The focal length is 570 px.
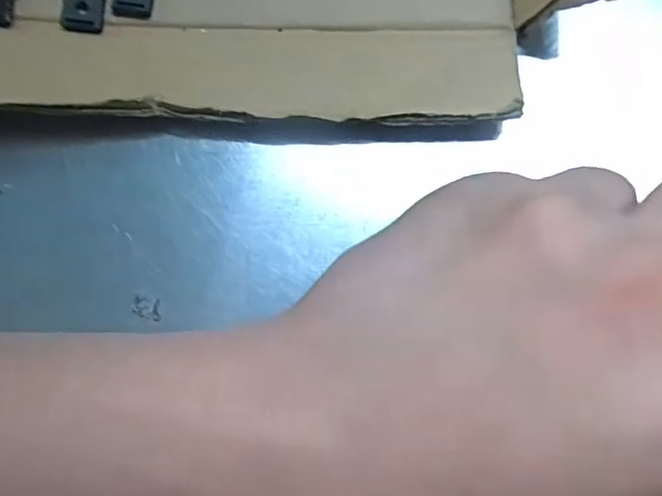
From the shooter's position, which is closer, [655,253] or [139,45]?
[655,253]

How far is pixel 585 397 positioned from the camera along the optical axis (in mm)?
102

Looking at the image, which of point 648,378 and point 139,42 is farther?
point 139,42

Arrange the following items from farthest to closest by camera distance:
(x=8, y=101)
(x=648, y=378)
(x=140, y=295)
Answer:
(x=140, y=295) → (x=8, y=101) → (x=648, y=378)

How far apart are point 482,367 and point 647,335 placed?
1.10 inches

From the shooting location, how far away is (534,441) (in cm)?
10.4

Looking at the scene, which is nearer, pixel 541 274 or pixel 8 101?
pixel 541 274

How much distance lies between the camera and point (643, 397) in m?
0.100

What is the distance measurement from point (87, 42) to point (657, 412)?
0.625 feet

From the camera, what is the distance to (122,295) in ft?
1.047

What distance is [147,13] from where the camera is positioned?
18.8 centimetres

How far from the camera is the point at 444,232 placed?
124 mm

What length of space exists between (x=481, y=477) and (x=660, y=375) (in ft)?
0.117

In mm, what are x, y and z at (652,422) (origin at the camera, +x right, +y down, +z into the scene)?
(54, 29, 99)

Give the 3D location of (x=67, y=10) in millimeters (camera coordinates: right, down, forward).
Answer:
(-87, -79, 184)

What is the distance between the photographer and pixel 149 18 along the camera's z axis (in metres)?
0.189

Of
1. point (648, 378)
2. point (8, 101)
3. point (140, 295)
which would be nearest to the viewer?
point (648, 378)

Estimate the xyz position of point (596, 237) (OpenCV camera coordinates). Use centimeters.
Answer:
(4.8, -0.2, 10.7)

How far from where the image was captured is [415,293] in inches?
4.73

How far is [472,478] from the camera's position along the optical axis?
0.109 meters
